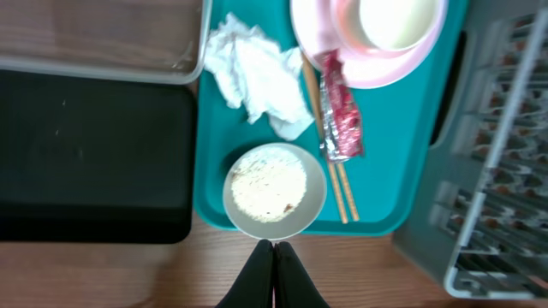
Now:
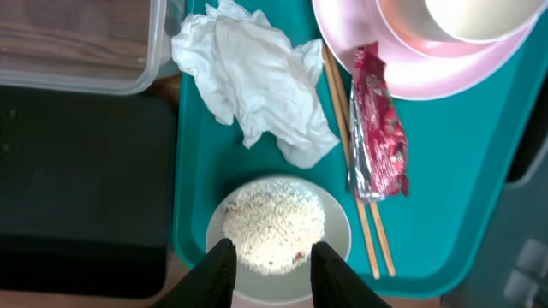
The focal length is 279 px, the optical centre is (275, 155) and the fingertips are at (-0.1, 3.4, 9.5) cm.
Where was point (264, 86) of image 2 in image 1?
[265, 79]
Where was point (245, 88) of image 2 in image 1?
[251, 81]
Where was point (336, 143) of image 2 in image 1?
[312, 120]
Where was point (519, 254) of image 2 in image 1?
[437, 192]
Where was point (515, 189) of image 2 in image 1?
[434, 149]
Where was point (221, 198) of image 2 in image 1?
[230, 165]
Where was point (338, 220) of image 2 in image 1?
[316, 179]
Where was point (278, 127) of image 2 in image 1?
[274, 108]
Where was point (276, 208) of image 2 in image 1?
[270, 171]
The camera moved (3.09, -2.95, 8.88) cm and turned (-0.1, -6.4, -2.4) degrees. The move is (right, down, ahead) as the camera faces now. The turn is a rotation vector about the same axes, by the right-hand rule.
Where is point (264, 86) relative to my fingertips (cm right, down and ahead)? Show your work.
In image 1: (265, 79)
Lens distortion: small
Corrected for the turn = (265, 79) rotated by (0.1, 6.4, 2.4) degrees = (299, 79)
Disparity in x = 299 − 264 = 35 px
Pixels from centre = 299 − 275 = 24 px
Depth = (focal length × move right − pixels from centre × move ahead) / disparity = (279 × 3.09 − 24 × 8.88) / 35 = (862.11 − 213.12) / 35 = 648.99 / 35 = 18.5 cm
Right of the camera = (x − centre x) × depth / focal length = (264 − 275) × 18.5 / 279 = -0.7 cm
Down from the camera = (y − centre y) × depth / focal length = (86 − 155) × 18.5 / 279 = -4.6 cm
From the fingertips = (right, down, depth) − fingertips = (-0.7, -4.6, 18.5) − (-0.1, 3.4, 9.5) = (-0.6, -8.0, 9.0) cm
Is that point where the fingertips would close? no
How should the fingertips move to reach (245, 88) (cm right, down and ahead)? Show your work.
In image 1: (251, 81)
Lens distortion: small
Corrected for the turn = (251, 81) rotated by (0.1, 6.4, 2.4) degrees = (285, 80)
Disparity in x = 285 − 245 = 40 px
Pixels from centre = 285 − 275 = 10 px
Depth = (focal length × move right − pixels from centre × move ahead) / disparity = (279 × 3.09 − 10 × 8.88) / 40 = (862.11 − 88.8) / 40 = 773.31 / 40 = 19.3 cm
Right of the camera = (x − centre x) × depth / focal length = (245 − 275) × 19.3 / 279 = -2.1 cm
Down from the camera = (y − centre y) × depth / focal length = (88 − 155) × 19.3 / 279 = -4.6 cm
From the fingertips = (right, down, depth) − fingertips = (-2.1, -4.6, 19.3) − (-0.1, 3.4, 9.5) = (-2.0, -8.0, 9.8) cm
Is that point where the fingertips would close? no
